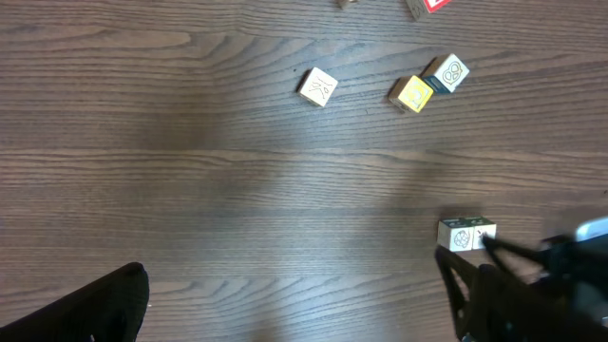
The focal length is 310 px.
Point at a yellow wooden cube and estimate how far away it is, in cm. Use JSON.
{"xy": [410, 94], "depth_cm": 32.7}
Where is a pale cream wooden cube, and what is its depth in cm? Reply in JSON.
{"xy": [317, 88], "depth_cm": 31.5}
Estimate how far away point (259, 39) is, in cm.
32.7
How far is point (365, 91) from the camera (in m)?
0.35
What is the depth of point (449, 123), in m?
0.37
